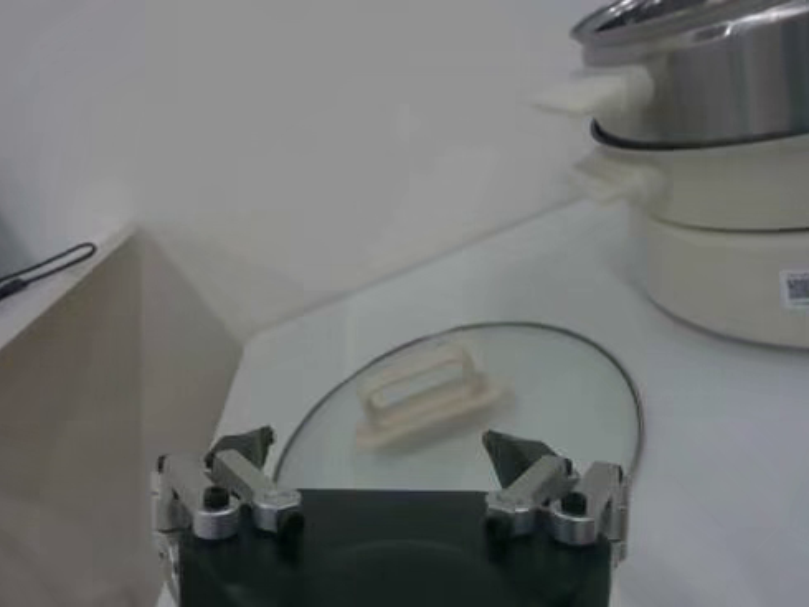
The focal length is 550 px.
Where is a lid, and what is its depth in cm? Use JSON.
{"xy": [524, 380], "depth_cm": 42.9}
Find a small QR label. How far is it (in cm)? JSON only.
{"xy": [803, 286], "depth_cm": 30.8}
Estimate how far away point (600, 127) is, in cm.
38.9
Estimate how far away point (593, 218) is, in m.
0.605
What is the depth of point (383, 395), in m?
0.402
